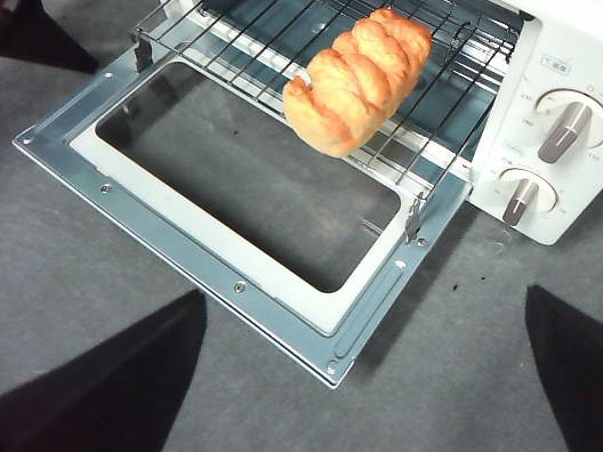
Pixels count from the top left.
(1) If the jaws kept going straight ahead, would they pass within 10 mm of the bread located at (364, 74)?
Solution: no
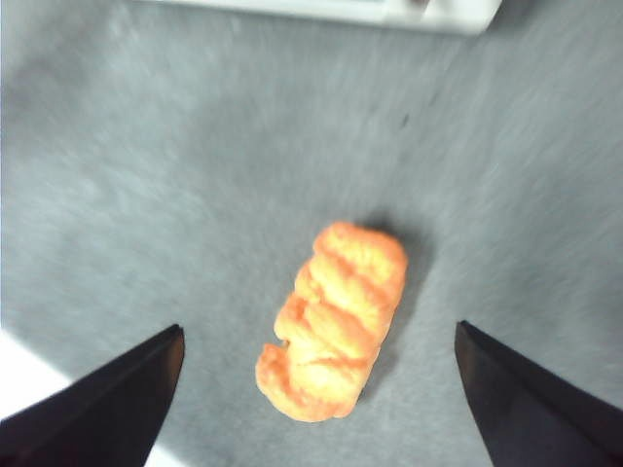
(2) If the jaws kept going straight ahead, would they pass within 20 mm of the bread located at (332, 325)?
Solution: no
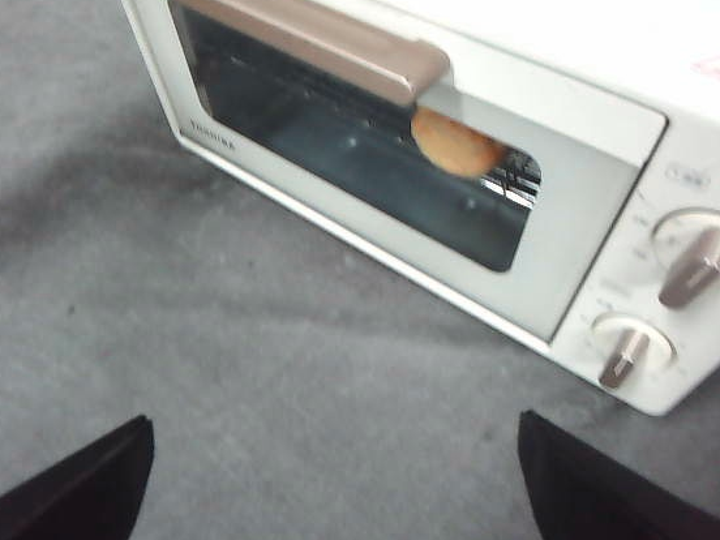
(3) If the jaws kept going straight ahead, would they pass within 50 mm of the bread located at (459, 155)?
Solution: no
